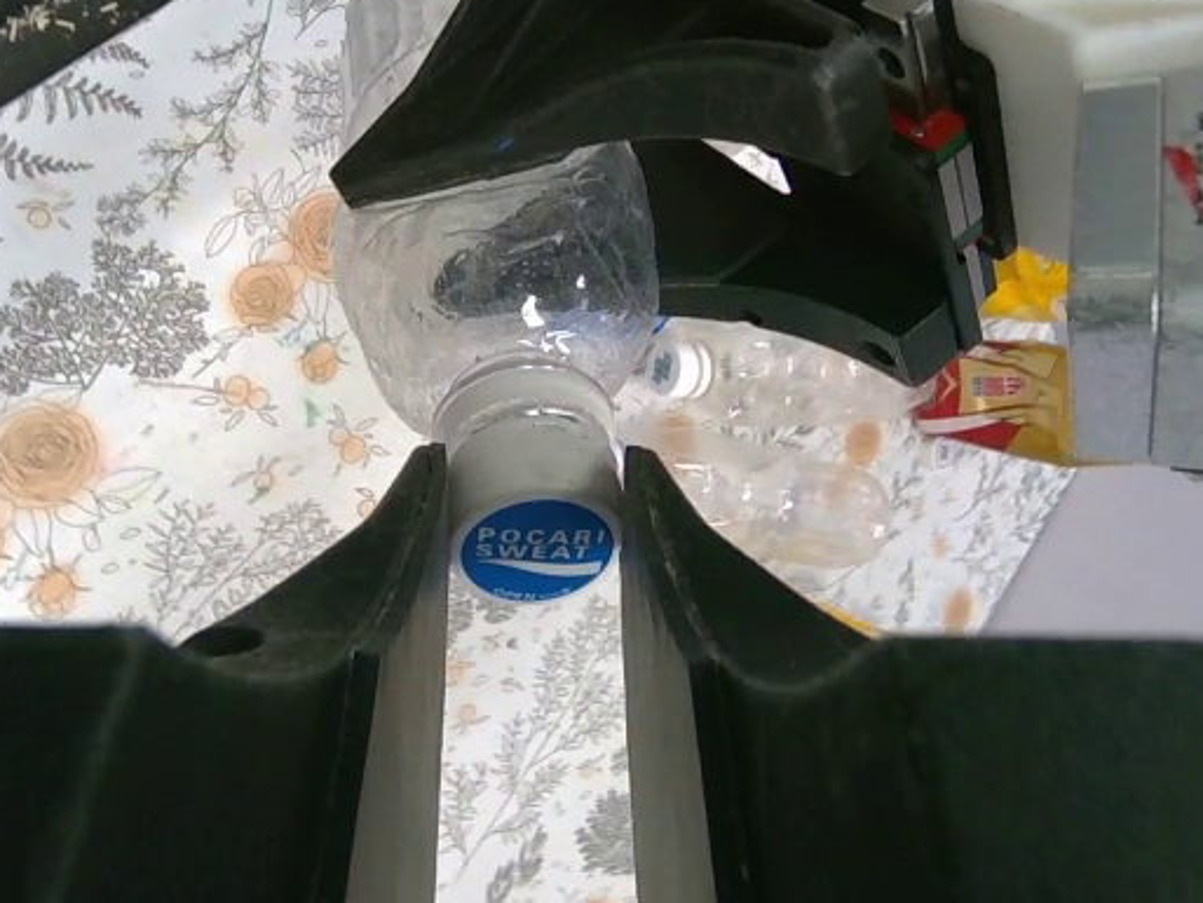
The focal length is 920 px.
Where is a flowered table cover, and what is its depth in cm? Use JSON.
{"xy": [90, 399], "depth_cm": 36.2}
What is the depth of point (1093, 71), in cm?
12.2
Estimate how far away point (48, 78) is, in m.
0.35
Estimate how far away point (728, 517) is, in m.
0.57
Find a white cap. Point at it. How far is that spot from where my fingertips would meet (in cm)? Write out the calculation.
Where the fingertips would meet: at (543, 469), depth ~ 14.9 cm
White cap: at (533, 458), depth ~ 14.2 cm
Forward = object depth - fingertip depth = 14.2 - 14.9 = -0.7 cm
Right of the fingertips ~ -0.1 cm
Down from the fingertips ~ -0.3 cm
Total distance = sqrt(forward**2 + right**2 + down**2) = sqrt((-0.7)**2 + (-0.1)**2 + (-0.3)**2) = 0.8 cm
